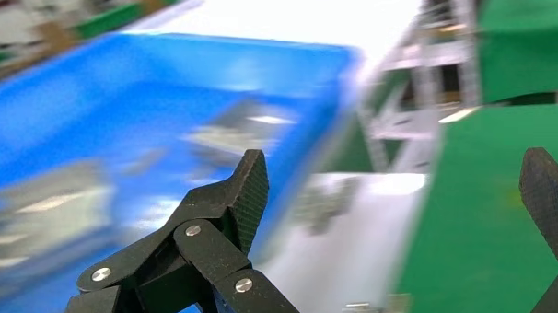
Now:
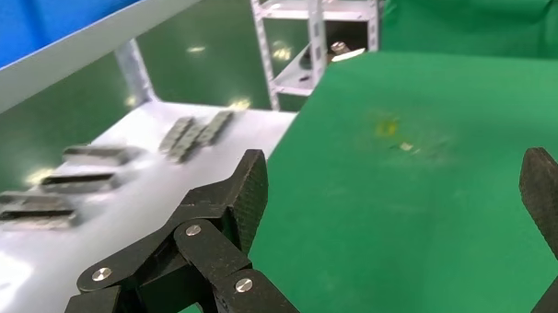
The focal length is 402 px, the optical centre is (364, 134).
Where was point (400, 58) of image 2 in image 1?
[512, 115]
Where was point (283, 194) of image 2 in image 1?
[428, 278]
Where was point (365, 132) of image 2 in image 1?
[494, 202]
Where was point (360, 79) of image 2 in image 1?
[476, 141]
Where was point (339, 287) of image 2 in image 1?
out of view
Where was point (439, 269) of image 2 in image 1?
out of view
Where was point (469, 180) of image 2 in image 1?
out of view
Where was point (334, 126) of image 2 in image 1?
[462, 198]
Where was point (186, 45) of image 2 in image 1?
hidden
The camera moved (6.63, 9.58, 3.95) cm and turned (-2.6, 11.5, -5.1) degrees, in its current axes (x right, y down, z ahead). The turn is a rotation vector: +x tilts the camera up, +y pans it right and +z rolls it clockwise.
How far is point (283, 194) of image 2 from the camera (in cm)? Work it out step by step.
In image 1: (428, 278)
Lens distortion: small
Without the rotation = (428, 278) rotated by (2.6, -11.5, 5.1) degrees = (335, 258)
Shift in y = 258 - 194 = 64 px
Pixels from centre = 258 - 134 = 124 px
Depth = (focal length * move down - pixels from centre * move ahead) / shift = (402 * 9.58 - 124 * 3.95) / 64 = (3851.16 - 489.8) / 64 = 3361.36 / 64 = 52.5 cm
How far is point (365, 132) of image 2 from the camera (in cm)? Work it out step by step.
In image 1: (494, 202)
Lens distortion: small
Without the rotation = (494, 202) rotated by (2.6, -11.5, 5.1) degrees = (403, 188)
Shift in y = 188 - 132 = 56 px
Pixels from centre = 188 - 134 = 54 px
Depth = (focal length * move down - pixels from centre * move ahead) / shift = (402 * 9.58 - 54 * 3.95) / 56 = (3851.16 - 213.3) / 56 = 3637.86 / 56 = 65.0 cm
